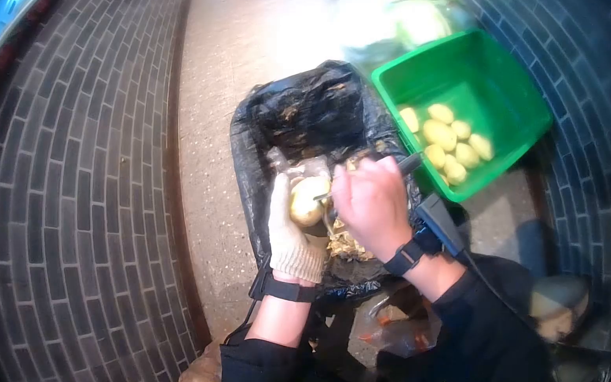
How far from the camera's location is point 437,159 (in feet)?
2.191

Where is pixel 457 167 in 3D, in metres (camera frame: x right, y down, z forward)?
(0.470, -0.078, 0.640)

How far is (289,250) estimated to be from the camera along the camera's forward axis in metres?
0.275

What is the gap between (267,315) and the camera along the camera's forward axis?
26.8cm

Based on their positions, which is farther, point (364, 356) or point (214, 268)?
point (214, 268)

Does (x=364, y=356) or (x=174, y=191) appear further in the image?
(x=174, y=191)

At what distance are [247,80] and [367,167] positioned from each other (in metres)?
0.956

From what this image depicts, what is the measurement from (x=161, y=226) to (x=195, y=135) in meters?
0.466

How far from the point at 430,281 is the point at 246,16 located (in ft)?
5.124

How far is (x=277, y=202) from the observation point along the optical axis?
11.17 inches

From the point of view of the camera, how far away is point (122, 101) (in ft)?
2.393

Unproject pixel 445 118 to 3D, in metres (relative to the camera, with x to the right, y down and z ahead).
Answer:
(0.464, -0.246, 0.682)

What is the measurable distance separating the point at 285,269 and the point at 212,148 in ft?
2.871

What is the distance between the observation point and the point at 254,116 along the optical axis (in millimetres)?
610

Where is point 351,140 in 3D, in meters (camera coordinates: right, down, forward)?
(0.147, -0.165, 0.763)

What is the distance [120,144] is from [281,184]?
31.22 inches

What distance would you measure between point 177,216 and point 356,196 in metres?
0.949

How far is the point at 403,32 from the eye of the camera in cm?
61.1

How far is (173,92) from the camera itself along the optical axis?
108.6 cm

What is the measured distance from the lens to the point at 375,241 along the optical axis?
0.807 ft
